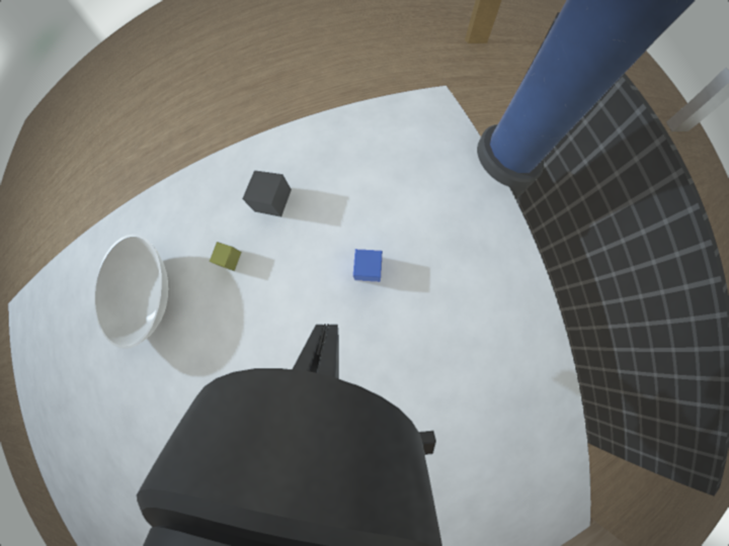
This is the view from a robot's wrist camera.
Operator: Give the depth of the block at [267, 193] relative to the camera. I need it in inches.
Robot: roughly 10.7 in
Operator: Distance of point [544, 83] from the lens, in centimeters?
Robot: roughly 16.3 cm
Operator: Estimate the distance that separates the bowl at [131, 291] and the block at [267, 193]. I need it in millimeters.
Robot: roughly 240 mm
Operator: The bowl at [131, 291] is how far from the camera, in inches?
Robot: roughly 11.4 in
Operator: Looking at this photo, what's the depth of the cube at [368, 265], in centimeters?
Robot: roughly 26.4 cm
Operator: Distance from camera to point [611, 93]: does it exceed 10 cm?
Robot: yes
